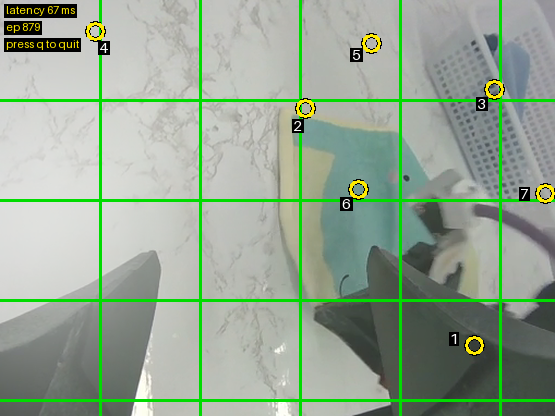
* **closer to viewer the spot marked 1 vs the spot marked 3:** the spot marked 1
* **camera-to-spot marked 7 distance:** 56.0 centimetres
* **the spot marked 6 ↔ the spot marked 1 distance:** 43.4 centimetres
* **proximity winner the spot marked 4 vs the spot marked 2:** the spot marked 4
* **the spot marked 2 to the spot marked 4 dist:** 23.1 centimetres
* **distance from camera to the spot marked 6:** 50.2 centimetres
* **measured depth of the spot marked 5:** 59.2 centimetres
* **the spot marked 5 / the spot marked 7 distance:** 30.4 centimetres
